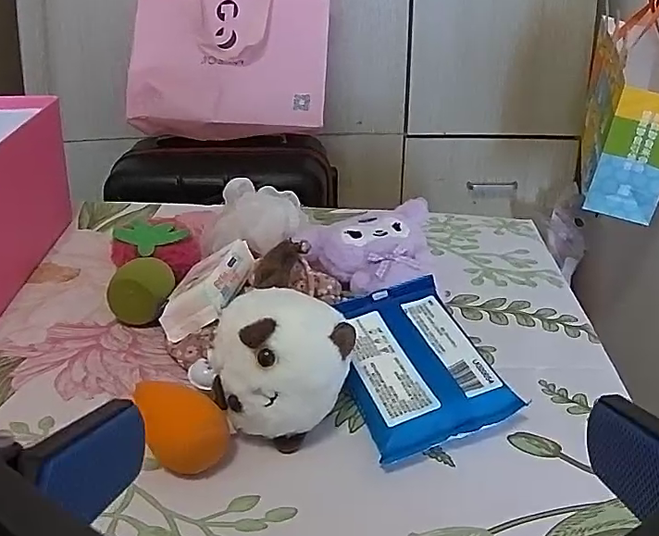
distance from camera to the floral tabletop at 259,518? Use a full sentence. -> From the viewpoint of this photo, the floral tabletop at 259,518 is 30.3 cm away.
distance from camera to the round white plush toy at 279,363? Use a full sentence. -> From the viewpoint of this photo, the round white plush toy at 279,363 is 31.2 cm away.
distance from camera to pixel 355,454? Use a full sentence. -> From the viewpoint of this photo, pixel 355,454 is 34.3 cm away.
